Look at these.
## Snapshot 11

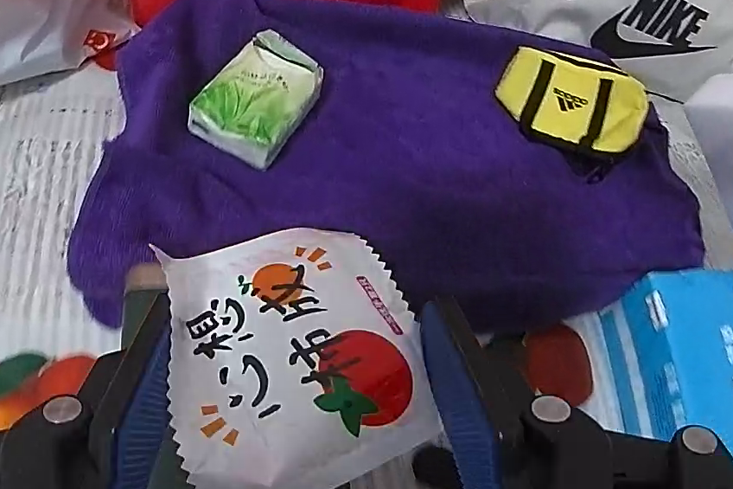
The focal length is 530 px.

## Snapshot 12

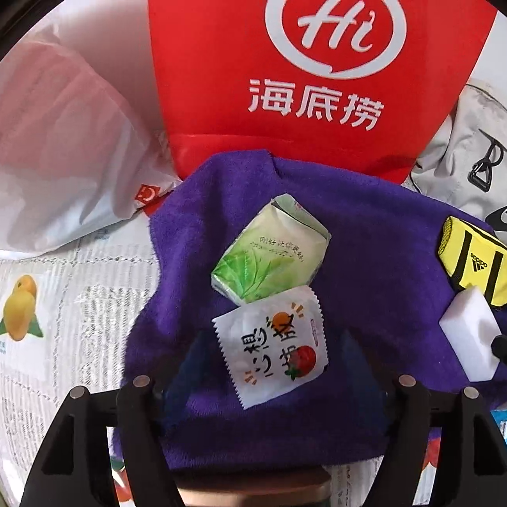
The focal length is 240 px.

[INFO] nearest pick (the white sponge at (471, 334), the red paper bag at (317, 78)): the red paper bag
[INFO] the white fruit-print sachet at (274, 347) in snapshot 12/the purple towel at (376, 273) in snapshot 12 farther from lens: the purple towel
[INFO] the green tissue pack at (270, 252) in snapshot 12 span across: 52 mm
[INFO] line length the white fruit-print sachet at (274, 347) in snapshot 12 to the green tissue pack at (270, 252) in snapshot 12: 57 mm
